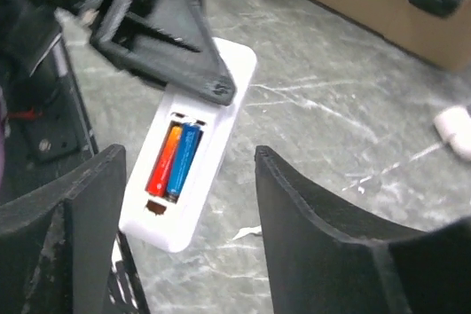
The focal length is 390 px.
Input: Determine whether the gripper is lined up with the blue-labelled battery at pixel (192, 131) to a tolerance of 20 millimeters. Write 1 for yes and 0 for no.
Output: 0
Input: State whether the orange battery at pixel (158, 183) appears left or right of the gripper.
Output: left
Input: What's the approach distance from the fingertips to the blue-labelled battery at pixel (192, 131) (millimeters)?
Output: 52 millimeters
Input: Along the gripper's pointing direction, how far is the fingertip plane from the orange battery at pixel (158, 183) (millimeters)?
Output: 27 millimeters
